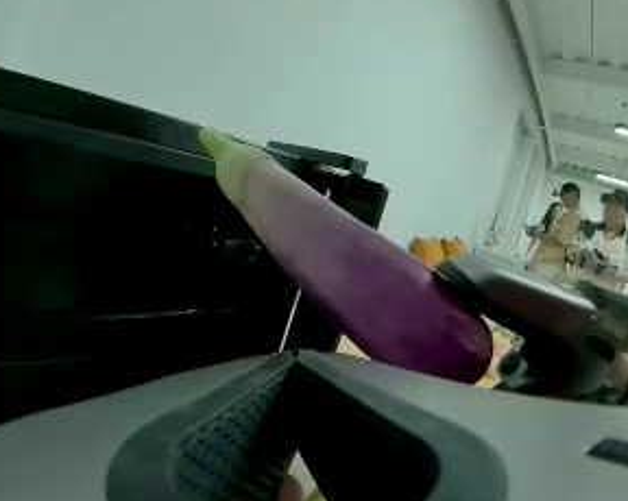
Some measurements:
(1) Answer this for the image: the spot at (506, 51) closer to the camera than the spot at (430, 33)? Yes or no?
Solution: no
(2) What distance is the spot at (18, 25) from the camera at?
Solution: 1.3 feet
(3) Distance from camera: which is greater, the spot at (454, 27) or the spot at (430, 288)?
Solution: the spot at (454, 27)
